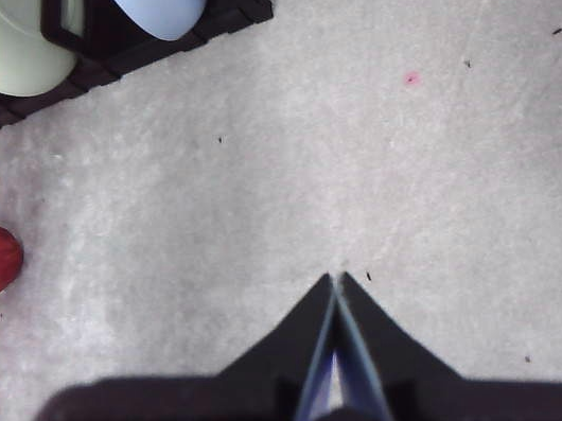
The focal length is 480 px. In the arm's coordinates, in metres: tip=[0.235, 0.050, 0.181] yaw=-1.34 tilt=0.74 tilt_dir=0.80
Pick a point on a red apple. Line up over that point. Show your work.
Red apple: pixel (5, 249)
Spot straight below the gripper: (461, 297)
Gap right in the picture: about -0.416 m
Gap up in the picture: about 0.042 m
Picture right, in the arm's axes = (cos(yaw), sin(yaw)) = (cos(-1.34), sin(-1.34)) = (0.229, -0.973)
Picture up, in the arm's axes = (-sin(yaw), cos(yaw)) = (0.973, 0.229)
Move = gap right * picture right + gap up * picture up = -0.416 * (0.229, -0.973) + 0.042 * (0.973, 0.229) = (-0.054, 0.414) m
Target = tip + move = (0.235, 0.050) + (-0.054, 0.414) = (0.181, 0.464) m
Distance to move = sqrt((-0.054)^2 + 0.414^2) = 0.418 m
Lined up already (within 0.02 m)? 0.418 >= 0.02, so no
